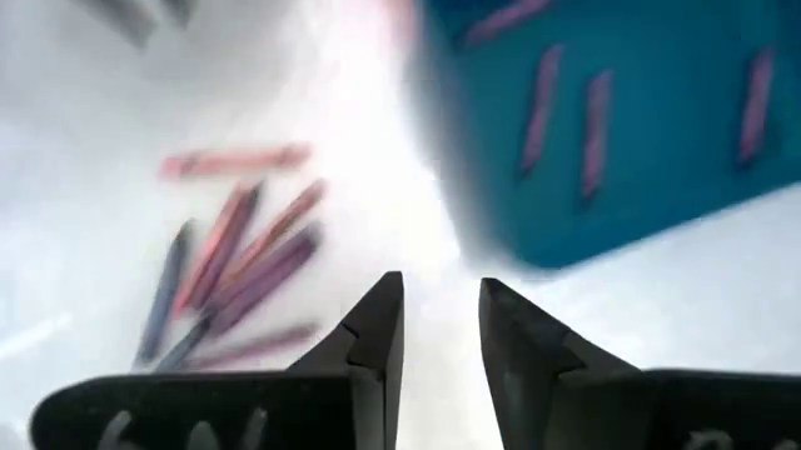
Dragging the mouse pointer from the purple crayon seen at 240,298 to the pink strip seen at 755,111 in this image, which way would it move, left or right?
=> right
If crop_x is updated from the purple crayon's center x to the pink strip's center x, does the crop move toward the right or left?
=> right
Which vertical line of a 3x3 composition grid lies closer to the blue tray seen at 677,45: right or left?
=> right
